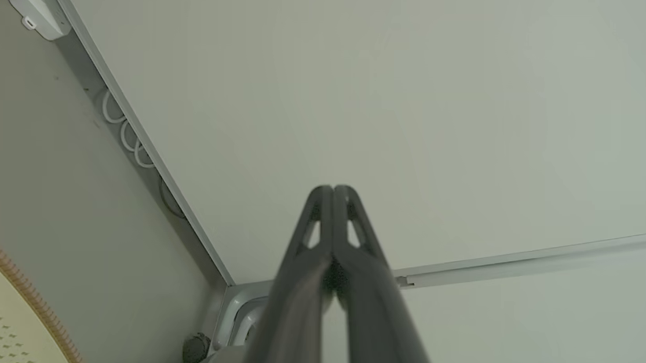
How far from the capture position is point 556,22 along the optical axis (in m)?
0.554

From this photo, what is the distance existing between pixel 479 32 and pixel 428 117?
0.159 metres

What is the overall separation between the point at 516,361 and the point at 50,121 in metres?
1.241

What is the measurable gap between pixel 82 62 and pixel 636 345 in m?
1.482

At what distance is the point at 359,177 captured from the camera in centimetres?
74.7

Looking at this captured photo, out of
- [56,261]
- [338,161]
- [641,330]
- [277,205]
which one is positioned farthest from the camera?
[641,330]

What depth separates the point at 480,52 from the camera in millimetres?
591

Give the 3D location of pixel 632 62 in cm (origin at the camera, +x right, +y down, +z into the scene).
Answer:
(49.8, -19.2, 57.6)

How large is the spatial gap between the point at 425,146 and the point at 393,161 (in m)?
0.066

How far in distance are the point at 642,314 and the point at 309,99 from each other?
993 millimetres

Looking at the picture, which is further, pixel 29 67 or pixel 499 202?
pixel 499 202

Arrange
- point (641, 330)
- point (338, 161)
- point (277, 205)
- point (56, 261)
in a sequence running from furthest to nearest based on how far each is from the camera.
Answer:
point (641, 330) > point (277, 205) > point (338, 161) > point (56, 261)

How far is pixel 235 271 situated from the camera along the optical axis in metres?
0.938

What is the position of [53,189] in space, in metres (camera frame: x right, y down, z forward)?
(-0.419, 0.012, 0.608)

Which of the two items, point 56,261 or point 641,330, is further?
point 641,330

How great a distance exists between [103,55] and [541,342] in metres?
1.210

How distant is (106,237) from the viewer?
69.7 cm

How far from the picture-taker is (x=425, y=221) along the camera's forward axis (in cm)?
80.1

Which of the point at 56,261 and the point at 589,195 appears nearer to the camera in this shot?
the point at 56,261

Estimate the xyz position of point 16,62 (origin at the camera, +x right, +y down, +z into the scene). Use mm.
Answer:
(-464, -181, 580)

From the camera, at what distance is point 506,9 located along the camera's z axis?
551 millimetres

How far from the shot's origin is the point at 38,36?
627 millimetres

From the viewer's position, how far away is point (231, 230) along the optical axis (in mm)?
859
